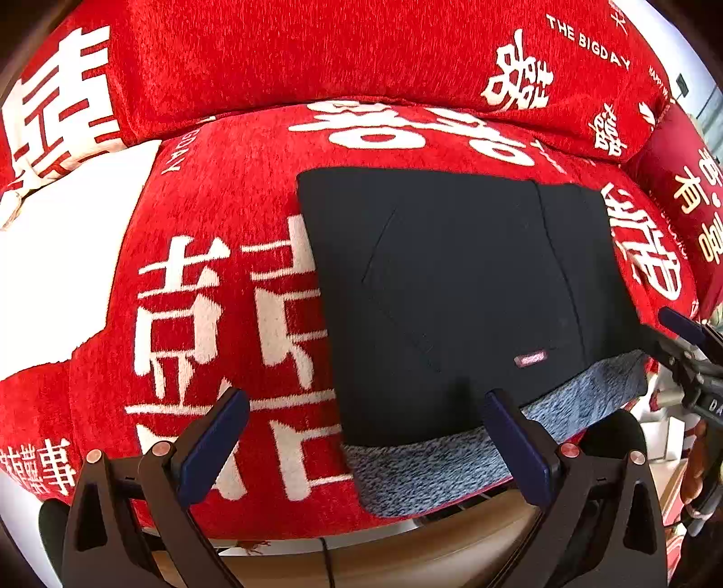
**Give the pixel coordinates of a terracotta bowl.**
I can't find the terracotta bowl in this picture.

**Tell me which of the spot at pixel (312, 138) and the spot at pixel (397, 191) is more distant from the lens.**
the spot at pixel (312, 138)

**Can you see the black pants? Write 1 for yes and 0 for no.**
1

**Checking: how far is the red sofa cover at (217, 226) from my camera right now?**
around 20.5 cm

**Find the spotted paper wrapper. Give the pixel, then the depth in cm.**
The camera can't see the spotted paper wrapper from here.

